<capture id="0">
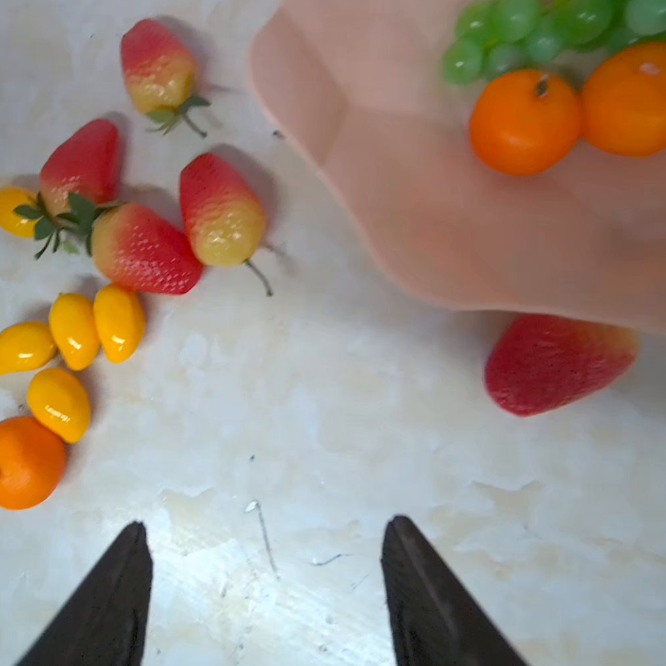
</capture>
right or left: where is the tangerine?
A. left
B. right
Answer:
B
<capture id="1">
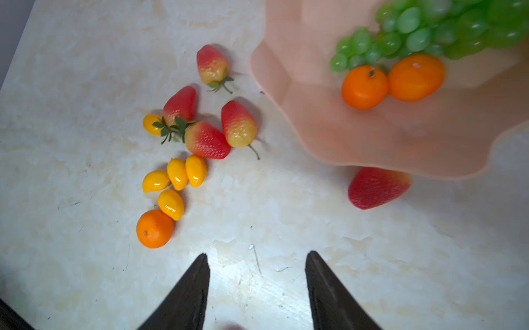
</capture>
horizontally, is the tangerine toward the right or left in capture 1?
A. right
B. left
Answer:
A
